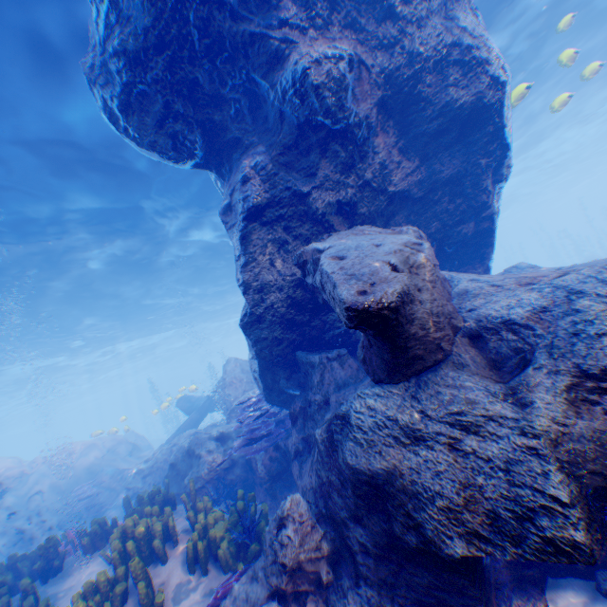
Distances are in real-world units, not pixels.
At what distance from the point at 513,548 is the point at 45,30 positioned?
1180 centimetres

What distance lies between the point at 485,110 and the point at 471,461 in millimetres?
6152

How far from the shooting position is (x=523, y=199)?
158 ft

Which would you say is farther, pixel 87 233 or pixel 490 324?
pixel 87 233

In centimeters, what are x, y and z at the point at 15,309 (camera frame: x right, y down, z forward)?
(-1689, 36, 1781)

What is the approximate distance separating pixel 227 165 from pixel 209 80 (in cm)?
143

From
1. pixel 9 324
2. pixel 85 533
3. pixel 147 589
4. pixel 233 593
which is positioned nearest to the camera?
pixel 233 593

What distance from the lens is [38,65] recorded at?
7453mm

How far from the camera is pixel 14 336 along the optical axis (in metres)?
21.1

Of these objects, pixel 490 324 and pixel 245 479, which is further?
pixel 245 479

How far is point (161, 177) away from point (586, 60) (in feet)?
78.7

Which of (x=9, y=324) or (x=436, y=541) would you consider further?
(x=9, y=324)

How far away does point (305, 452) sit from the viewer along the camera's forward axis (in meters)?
6.00

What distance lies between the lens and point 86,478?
15273mm

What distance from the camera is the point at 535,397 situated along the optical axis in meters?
2.51

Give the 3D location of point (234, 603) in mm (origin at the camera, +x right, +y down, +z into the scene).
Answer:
(-849, 3705, 3746)

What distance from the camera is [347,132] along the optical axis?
17.2ft

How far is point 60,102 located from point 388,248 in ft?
33.8

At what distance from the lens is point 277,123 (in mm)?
5633

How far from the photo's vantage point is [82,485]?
1333 cm

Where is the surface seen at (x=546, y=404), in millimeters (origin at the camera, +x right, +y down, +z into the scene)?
(1951, 810, 2434)

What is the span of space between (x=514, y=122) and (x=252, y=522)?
90.1 ft

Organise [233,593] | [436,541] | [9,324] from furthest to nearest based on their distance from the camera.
[9,324] > [233,593] > [436,541]
